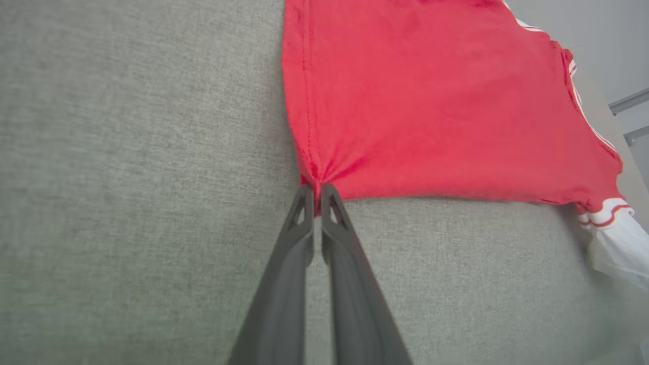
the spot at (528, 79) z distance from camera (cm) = 25.7
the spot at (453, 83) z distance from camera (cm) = 20.3
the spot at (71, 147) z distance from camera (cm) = 10.4
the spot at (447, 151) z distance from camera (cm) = 18.1
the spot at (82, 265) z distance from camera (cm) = 9.7
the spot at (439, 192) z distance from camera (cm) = 16.7
